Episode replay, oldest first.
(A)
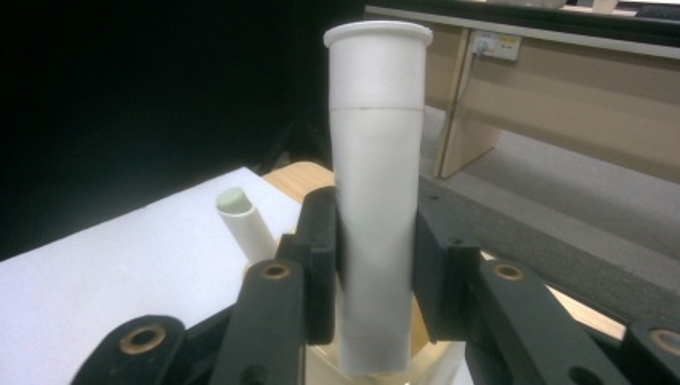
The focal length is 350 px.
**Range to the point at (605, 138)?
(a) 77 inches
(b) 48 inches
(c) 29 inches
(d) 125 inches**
b

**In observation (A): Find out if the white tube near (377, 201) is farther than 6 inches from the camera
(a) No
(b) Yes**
a

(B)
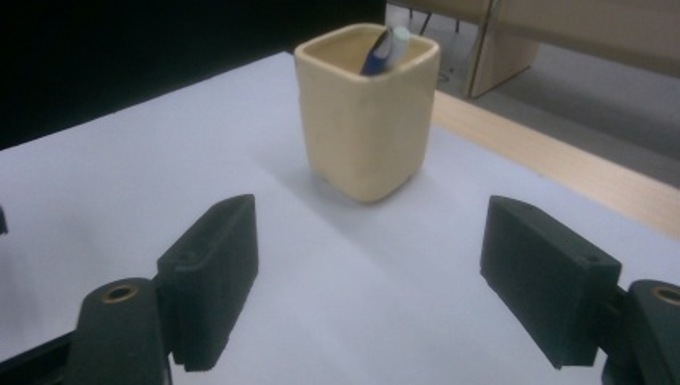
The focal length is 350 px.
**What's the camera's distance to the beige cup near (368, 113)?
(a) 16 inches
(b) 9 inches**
b

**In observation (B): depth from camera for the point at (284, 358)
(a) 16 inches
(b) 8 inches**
b

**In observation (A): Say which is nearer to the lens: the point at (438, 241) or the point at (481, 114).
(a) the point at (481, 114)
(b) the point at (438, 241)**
b

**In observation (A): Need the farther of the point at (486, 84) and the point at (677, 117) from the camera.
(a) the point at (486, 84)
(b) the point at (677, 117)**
a

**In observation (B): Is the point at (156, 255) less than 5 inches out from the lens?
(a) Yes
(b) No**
b

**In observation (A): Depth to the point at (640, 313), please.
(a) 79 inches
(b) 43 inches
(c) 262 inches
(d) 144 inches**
b

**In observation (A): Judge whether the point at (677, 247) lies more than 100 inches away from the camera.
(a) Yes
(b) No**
b

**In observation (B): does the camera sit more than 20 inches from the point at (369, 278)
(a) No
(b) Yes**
a

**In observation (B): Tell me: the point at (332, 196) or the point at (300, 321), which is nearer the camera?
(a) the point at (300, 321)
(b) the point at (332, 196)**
a

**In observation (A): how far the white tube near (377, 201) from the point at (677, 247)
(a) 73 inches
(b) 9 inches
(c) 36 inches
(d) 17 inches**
a

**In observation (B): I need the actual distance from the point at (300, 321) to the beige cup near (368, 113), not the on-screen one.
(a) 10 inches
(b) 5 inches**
b

